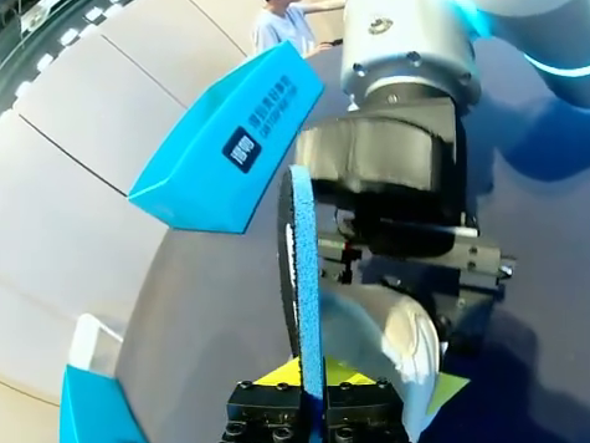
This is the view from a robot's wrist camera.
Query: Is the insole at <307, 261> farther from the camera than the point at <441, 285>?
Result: No.
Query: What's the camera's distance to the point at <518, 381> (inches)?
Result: 4.2
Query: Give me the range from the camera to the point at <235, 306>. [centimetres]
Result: 31.7
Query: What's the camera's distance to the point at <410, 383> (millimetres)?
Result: 92
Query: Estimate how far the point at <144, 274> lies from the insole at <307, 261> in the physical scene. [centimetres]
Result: 171.9
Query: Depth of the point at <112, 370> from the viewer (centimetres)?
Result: 120.0
